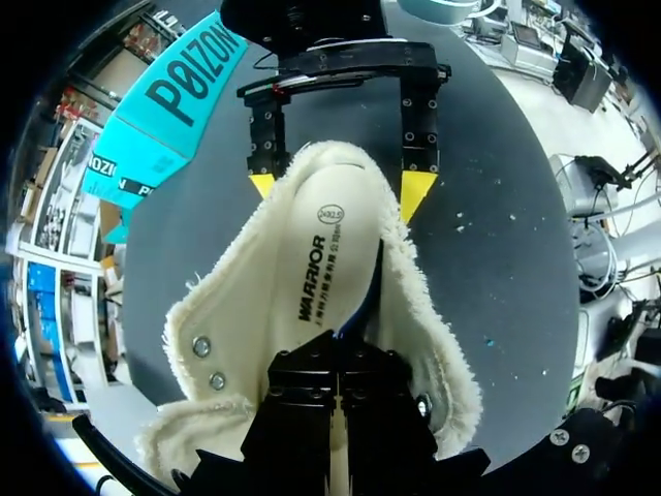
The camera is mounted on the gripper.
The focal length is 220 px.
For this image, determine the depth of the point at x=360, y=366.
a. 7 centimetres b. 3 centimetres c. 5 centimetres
a
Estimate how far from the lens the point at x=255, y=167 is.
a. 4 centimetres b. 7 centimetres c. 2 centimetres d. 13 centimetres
d
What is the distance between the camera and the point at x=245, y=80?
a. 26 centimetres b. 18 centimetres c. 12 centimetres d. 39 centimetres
a
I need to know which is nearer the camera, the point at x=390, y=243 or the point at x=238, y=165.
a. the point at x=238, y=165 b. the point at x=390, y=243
b
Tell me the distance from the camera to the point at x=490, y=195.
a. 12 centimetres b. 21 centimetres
a
